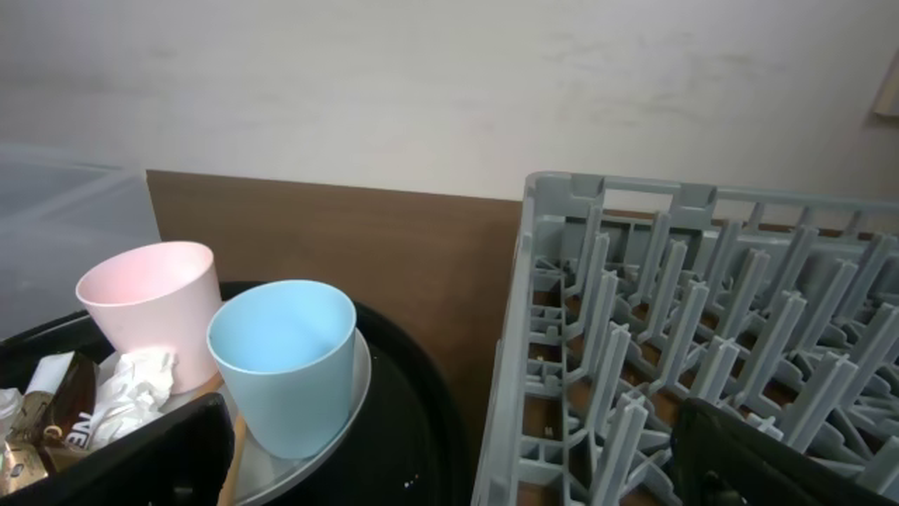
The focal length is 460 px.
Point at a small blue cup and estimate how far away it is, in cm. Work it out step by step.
Position in the image: (283, 329)
Opposite edges: (281, 281), (281, 457)
Size in the image = 457 - 281 = 176 px
Real size ≈ 9.8 cm
Distance from the camera = focal length × real size / size in the image = 460 × 9.8 / 176 = 25.6 cm
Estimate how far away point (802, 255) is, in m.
0.379
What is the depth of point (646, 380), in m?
0.322
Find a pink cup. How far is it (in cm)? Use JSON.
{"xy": [160, 315], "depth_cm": 26.7}
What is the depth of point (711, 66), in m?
0.508
